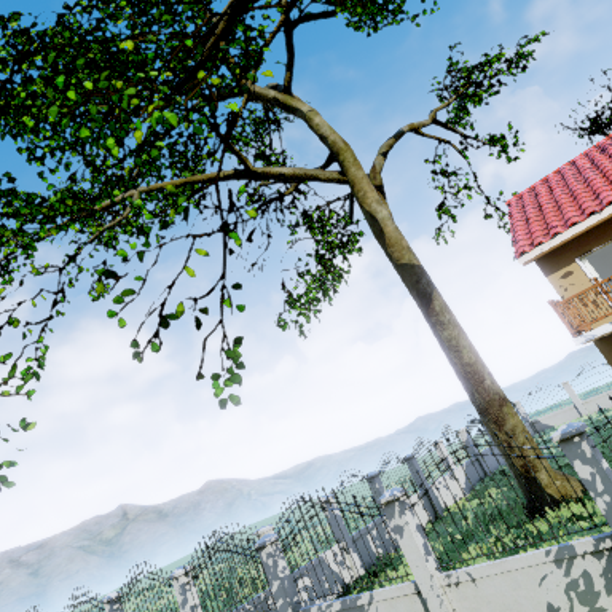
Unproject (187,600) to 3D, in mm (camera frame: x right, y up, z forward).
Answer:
(-2938, -6695, 12861)

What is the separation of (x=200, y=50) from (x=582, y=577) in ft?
29.4

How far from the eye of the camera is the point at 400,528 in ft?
31.8

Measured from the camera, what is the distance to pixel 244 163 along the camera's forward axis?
20.0m

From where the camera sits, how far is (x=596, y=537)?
8.19 m

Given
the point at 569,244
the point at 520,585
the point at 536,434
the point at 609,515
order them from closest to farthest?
the point at 609,515, the point at 520,585, the point at 569,244, the point at 536,434

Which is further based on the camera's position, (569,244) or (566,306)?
(569,244)

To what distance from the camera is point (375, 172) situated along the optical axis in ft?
66.6

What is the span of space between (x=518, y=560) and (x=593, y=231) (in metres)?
11.8

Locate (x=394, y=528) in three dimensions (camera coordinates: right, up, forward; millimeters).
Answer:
(1381, -3648, 9752)

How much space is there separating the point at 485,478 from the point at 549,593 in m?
20.2

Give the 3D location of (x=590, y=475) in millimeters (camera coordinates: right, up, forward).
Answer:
(3774, -2172, 8076)

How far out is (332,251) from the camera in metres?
24.8

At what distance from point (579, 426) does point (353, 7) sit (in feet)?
58.4

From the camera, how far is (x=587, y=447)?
26.5 ft

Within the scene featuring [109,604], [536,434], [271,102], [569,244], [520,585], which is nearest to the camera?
[520,585]

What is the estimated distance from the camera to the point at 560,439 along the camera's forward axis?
821 centimetres

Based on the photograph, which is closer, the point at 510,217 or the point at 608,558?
the point at 608,558

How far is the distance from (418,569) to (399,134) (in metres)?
17.8

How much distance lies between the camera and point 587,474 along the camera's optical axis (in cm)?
809

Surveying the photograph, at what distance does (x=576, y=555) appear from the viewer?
8.34m

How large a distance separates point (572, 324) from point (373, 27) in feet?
55.1

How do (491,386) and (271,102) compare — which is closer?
(491,386)
